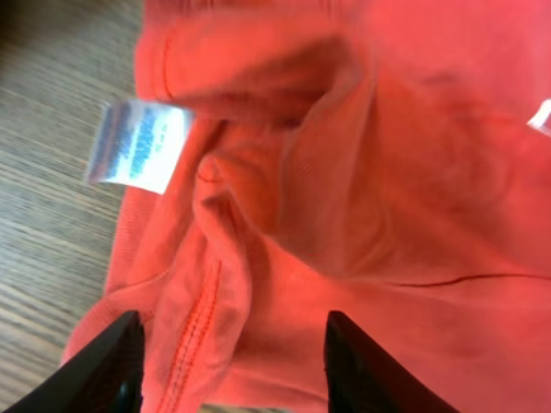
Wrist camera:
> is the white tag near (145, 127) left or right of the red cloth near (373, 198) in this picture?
Left
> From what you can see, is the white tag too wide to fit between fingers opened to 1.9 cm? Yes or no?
Yes
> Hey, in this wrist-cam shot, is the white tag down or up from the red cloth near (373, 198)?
Up
